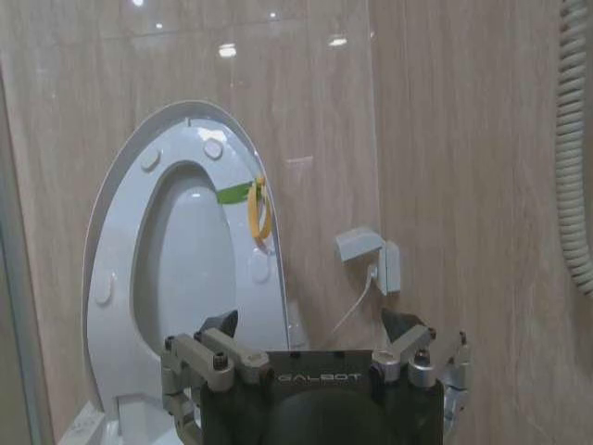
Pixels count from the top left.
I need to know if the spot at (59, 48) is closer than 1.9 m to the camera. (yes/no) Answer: Yes.
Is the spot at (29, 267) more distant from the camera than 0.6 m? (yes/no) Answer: Yes.
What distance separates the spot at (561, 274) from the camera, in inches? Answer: About 12.8 in.
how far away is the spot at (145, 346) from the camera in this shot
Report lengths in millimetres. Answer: About 558 mm.
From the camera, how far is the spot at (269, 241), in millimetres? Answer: About 567 mm.
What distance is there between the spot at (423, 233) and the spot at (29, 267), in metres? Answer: About 1.120 m.
